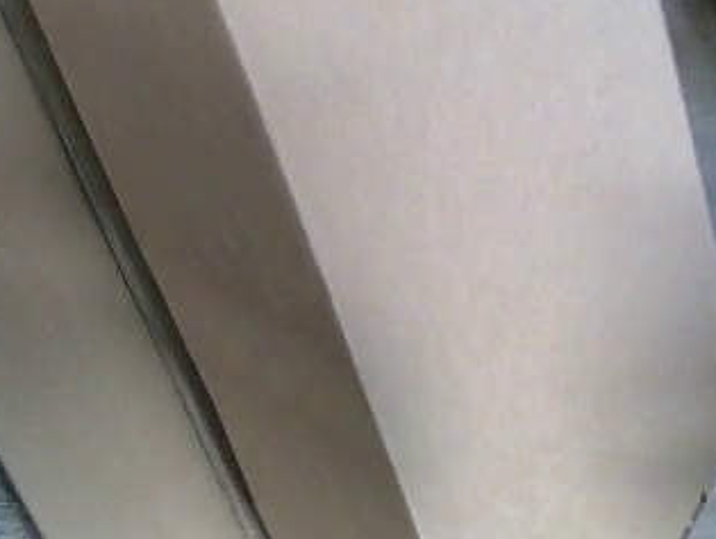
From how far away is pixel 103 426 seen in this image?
126 millimetres

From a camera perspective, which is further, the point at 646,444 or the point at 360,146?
the point at 646,444

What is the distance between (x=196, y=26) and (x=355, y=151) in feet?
0.09

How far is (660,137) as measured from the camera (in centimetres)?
19.5

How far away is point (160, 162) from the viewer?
0.384ft

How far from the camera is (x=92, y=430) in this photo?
12.4 cm

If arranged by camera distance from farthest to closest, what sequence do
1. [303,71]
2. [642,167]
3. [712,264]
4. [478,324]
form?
[712,264] > [642,167] > [478,324] > [303,71]

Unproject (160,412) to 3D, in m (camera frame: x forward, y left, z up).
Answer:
(0.133, 0.030, -0.022)

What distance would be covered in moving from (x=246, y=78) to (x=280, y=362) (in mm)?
39

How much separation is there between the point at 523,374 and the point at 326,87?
2.36 inches

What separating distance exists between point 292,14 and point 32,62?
38 millimetres

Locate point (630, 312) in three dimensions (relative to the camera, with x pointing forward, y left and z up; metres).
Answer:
(0.178, -0.052, -0.009)

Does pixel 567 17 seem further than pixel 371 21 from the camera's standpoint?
Yes

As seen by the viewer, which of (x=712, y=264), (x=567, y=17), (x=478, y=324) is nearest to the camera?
(x=478, y=324)

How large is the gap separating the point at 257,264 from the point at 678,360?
0.11 metres

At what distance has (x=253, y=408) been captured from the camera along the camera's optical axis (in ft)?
0.42

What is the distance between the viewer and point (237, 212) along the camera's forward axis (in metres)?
0.11

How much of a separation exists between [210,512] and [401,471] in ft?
0.12

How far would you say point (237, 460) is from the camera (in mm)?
142

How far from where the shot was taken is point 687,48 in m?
0.29

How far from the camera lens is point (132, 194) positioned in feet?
0.40

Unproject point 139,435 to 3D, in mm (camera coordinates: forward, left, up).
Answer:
(130, 33, -25)
